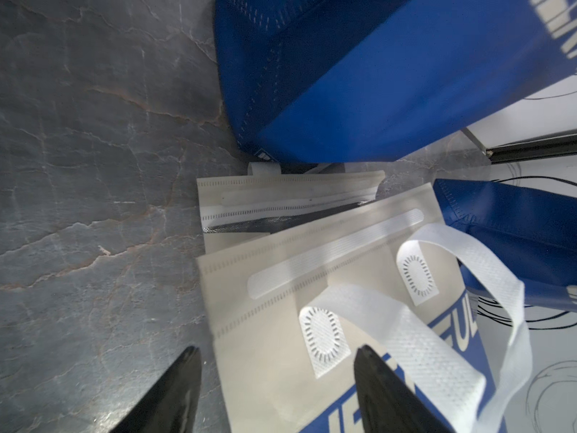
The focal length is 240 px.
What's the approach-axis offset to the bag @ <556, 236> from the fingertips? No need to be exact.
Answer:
16 centimeters
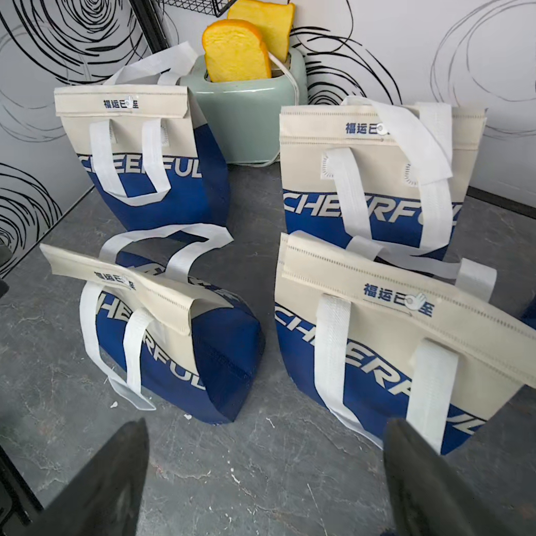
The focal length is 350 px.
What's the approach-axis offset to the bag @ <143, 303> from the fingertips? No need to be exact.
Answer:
20 centimeters
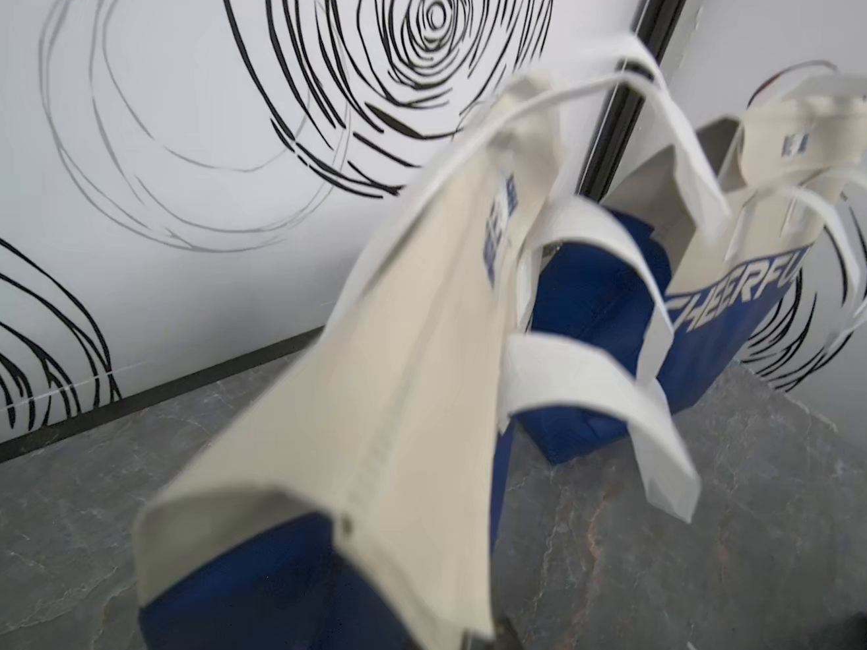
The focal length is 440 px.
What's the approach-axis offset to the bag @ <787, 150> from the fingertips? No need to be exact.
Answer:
22 centimeters
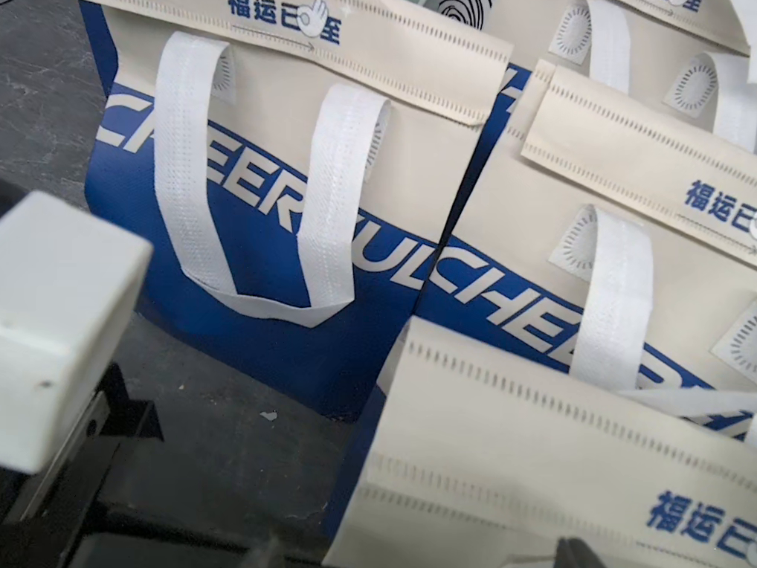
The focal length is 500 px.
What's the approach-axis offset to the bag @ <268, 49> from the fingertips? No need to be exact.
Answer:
19 centimeters
